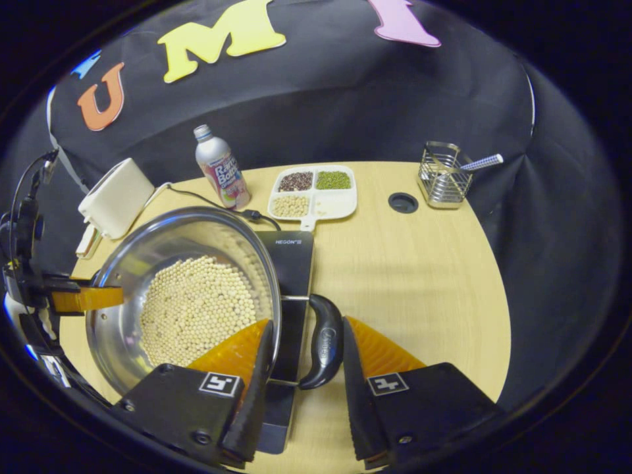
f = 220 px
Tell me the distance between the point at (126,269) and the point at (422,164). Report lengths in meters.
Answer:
0.490 m
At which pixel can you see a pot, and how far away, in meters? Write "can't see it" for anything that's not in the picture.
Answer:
(157,251), 0.206 m
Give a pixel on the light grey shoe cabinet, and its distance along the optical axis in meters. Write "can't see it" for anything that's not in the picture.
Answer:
can't see it
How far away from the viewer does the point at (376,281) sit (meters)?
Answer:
0.256 m
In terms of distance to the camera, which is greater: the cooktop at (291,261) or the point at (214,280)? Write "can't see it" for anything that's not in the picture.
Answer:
the cooktop at (291,261)
